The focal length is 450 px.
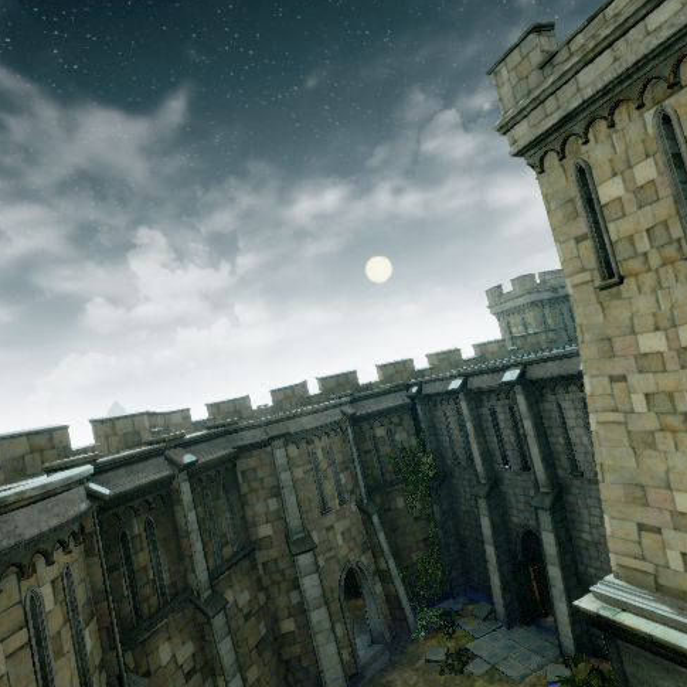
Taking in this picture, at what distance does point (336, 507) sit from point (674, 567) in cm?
1212

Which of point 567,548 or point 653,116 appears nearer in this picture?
point 653,116

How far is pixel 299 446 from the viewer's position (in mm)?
17954

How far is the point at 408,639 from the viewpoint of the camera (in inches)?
741

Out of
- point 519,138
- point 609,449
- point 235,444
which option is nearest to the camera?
point 609,449

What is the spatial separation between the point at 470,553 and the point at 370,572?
5.37 metres

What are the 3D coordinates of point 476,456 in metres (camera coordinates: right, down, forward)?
(5.57, 4.87, 19.49)

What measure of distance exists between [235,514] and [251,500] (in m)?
0.83

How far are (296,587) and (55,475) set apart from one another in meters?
10.8

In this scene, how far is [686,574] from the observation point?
8.44m

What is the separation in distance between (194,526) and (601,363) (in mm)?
12017

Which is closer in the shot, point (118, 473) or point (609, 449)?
point (609, 449)

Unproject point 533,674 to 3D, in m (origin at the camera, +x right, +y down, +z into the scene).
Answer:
(6.33, 11.21, 15.32)

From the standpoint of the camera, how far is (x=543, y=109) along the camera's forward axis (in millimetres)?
9681

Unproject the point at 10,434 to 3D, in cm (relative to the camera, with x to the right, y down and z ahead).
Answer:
(-1010, 277, 1299)

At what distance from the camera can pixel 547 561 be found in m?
16.3

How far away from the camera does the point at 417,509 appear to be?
22.3 m

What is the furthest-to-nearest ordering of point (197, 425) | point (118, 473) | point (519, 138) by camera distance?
point (197, 425) > point (118, 473) > point (519, 138)

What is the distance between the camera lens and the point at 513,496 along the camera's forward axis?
18.5 metres

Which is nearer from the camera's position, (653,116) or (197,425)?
(653,116)

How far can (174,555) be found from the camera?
523 inches

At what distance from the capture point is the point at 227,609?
1455 centimetres

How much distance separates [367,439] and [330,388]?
4.54 metres
